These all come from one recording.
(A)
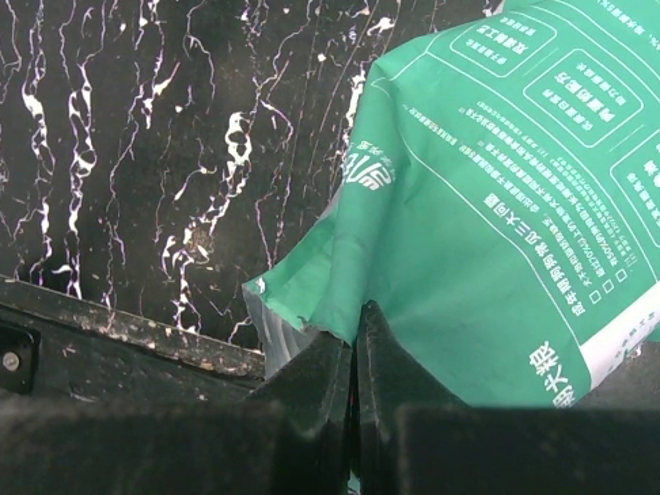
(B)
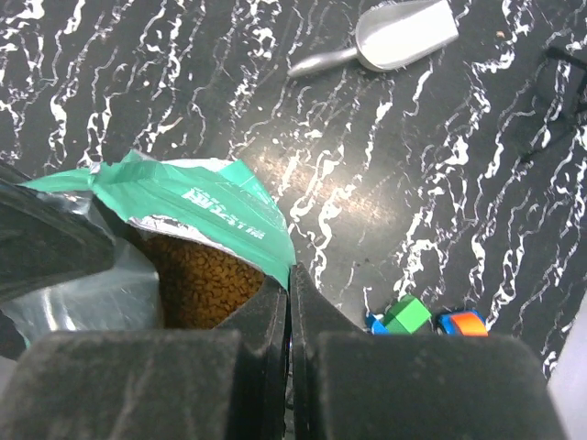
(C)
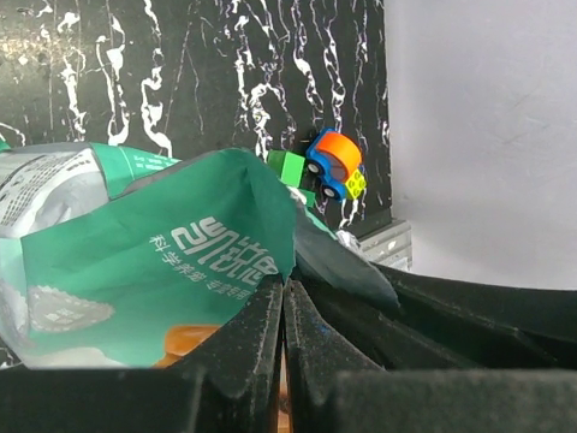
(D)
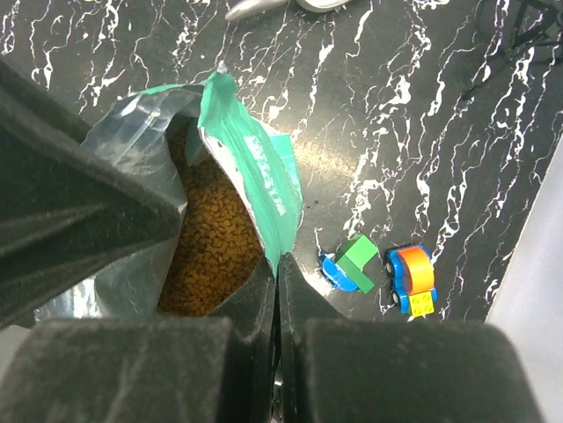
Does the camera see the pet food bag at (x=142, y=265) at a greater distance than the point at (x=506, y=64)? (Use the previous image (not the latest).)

No.

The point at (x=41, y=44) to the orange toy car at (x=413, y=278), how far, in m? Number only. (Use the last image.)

0.587

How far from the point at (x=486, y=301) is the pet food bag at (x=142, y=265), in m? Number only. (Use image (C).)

0.119

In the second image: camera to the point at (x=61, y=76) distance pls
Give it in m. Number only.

0.473

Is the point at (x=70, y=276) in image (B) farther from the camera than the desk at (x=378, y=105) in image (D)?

No.

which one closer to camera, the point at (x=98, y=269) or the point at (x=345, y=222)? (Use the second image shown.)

point at (x=98, y=269)

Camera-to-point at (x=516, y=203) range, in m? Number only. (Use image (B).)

0.513

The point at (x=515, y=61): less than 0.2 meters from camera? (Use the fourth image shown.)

No.

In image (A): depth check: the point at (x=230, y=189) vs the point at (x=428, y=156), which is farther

point at (x=230, y=189)

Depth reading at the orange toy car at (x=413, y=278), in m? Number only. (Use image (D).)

0.468

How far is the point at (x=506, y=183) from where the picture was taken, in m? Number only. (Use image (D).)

0.522

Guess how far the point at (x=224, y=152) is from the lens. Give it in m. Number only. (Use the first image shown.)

0.462

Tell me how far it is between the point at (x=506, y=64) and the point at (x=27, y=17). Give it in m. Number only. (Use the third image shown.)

0.544

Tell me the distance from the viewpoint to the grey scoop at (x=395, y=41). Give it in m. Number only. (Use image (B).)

0.475

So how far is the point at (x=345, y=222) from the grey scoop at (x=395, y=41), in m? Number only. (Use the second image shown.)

0.250

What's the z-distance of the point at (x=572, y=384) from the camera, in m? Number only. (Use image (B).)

0.499

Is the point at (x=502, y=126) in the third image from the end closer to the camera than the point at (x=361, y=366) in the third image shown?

No.

